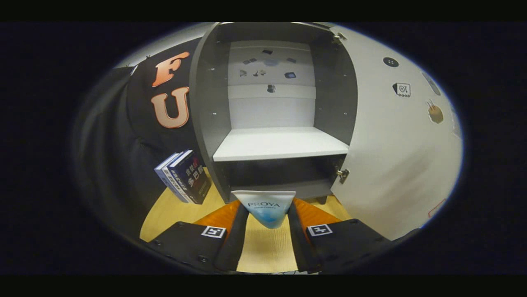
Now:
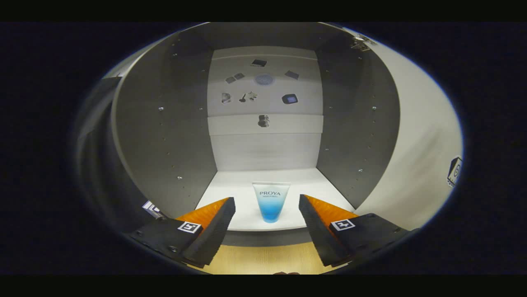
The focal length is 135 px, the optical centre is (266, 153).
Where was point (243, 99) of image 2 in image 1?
[256, 74]
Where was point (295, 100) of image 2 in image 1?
[294, 76]
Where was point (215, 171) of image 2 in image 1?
[231, 130]
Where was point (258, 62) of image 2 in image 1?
[266, 51]
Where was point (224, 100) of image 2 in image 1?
[241, 75]
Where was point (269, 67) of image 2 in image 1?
[274, 54]
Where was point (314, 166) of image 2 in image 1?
[312, 126]
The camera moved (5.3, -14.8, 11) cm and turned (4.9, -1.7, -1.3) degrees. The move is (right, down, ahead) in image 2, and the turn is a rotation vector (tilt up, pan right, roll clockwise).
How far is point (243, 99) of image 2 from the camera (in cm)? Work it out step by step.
Match in image 1: (256, 74)
Lens distortion: too large to triangulate
Estimated depth ~ 40.7 cm
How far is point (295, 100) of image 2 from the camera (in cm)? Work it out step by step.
Match in image 1: (294, 76)
Lens distortion: too large to triangulate
Estimated depth ~ 41.4 cm
